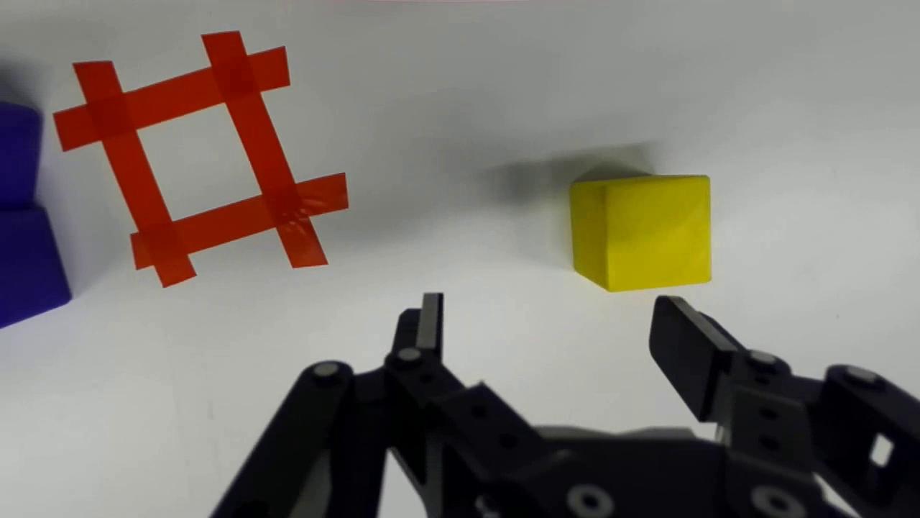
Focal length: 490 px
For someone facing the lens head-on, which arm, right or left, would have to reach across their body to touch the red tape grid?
left

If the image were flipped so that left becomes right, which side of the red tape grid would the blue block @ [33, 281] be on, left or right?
right

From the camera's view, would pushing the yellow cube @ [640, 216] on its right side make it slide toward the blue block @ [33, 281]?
yes

